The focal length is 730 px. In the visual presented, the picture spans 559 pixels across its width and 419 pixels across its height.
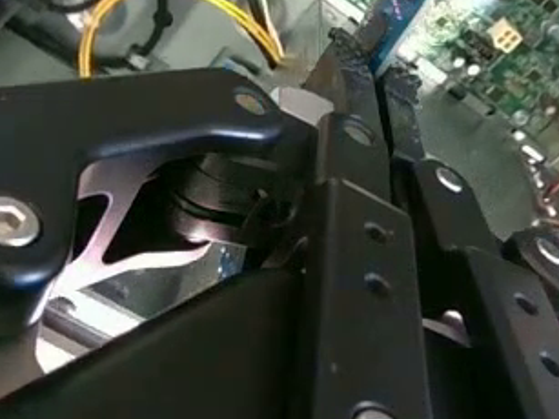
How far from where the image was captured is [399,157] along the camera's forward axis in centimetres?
12.8

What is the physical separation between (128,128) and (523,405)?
58mm

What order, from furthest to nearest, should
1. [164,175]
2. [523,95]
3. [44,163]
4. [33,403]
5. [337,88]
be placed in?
1. [523,95]
2. [337,88]
3. [164,175]
4. [44,163]
5. [33,403]

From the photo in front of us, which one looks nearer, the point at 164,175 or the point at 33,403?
the point at 33,403

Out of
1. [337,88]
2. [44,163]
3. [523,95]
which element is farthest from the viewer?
[523,95]

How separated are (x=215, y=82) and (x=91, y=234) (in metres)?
0.033

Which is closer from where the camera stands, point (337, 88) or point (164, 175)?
point (164, 175)

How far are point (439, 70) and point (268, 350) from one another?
0.294m

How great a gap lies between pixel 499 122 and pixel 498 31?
53 mm

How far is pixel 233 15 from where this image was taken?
31.1 centimetres

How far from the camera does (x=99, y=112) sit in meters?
0.096

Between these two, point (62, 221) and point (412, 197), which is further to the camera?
point (412, 197)

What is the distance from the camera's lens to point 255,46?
0.354 m

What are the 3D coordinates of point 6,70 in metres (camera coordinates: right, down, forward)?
(-0.128, -0.066, 0.339)

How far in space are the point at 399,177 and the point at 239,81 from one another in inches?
1.28

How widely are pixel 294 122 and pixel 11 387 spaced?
0.217 feet

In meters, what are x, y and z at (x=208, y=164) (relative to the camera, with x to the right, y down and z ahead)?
(-0.011, -0.007, 0.109)

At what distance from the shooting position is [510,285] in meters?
0.096

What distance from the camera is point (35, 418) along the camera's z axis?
2.41 inches

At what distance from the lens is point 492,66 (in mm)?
345

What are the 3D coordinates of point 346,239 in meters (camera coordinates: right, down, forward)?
(0.008, 0.004, 0.090)

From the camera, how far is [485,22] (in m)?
0.331

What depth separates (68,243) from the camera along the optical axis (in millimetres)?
77
